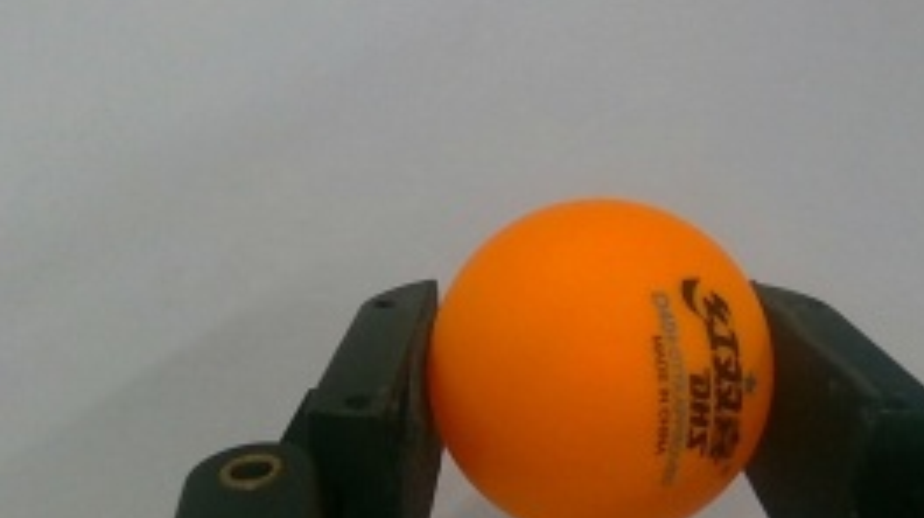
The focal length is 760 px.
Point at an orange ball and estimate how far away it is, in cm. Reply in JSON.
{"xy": [600, 355], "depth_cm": 8.2}
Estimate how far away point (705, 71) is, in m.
0.205
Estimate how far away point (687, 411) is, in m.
0.083
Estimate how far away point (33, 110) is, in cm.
17.3
